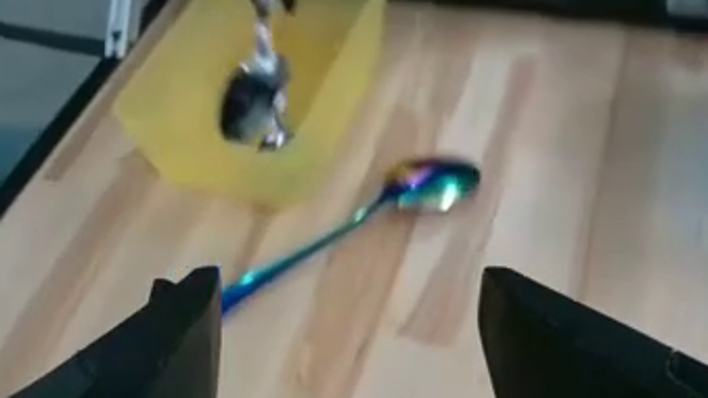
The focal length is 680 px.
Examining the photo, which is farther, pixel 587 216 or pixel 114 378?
pixel 587 216

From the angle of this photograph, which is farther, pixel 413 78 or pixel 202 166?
pixel 413 78

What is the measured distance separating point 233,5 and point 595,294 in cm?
31.1

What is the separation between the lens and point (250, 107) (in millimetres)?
385

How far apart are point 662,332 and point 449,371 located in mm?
112

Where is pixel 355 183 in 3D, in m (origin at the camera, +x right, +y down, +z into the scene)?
(0.000, -0.010, 0.446)

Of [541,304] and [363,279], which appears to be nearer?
[541,304]

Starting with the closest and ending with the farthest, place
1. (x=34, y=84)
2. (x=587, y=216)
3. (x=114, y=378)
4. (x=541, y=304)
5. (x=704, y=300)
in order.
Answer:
(x=114, y=378) → (x=541, y=304) → (x=704, y=300) → (x=587, y=216) → (x=34, y=84)

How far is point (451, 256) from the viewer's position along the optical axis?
40.5 centimetres

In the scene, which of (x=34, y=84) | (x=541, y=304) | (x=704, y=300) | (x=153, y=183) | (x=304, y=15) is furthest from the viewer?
(x=34, y=84)

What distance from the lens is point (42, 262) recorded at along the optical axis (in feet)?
1.408

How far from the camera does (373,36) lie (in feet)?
1.607

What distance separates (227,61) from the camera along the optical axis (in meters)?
0.486

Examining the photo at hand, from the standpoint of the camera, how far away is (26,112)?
1761mm

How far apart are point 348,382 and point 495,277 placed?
27.1 centimetres

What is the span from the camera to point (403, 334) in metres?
0.377

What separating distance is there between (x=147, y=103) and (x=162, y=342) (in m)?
0.358

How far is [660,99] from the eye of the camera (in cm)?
46.5

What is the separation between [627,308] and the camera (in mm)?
375

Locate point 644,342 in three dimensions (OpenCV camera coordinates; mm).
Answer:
(34, 17, 83)

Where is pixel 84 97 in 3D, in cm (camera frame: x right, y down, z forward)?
(-21.4, -8.1, 52.5)

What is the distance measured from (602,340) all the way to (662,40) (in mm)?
477

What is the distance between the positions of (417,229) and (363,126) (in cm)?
9.4
